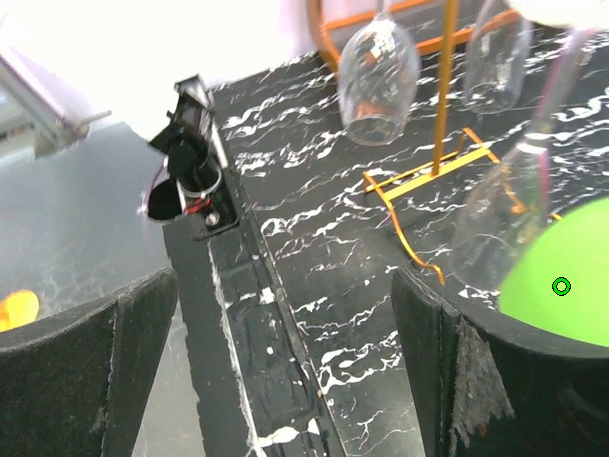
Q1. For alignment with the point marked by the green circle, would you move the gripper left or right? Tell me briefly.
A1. Looks like right.

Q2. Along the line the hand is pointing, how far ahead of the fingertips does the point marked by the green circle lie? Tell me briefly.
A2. It's 1.3 centimetres.

